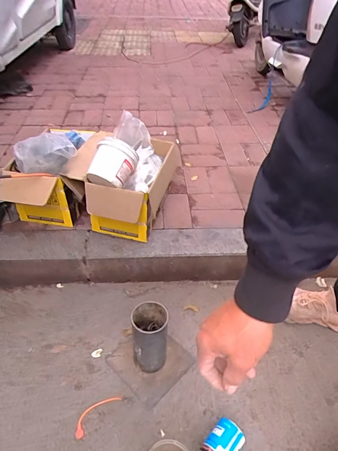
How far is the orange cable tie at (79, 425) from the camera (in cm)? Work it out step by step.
Edges: (76, 439), (120, 396)
True size ≈ 14.7 cm
Size in the image = √((120 − 76)² + (439 − 396)²) = 62 px
Focal length ≈ 320 px
Distance from the camera = focal length × true size / size in the image = 320 × 14.7 / 62 = 75.9 cm
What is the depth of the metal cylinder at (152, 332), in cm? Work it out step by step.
Edges: (149, 301), (149, 372)
True size ≈ 18.2 cm
Size in the image = 372 − 301 = 71 px
Distance from the camera = focal length × true size / size in the image = 320 × 18.2 / 71 = 82.0 cm
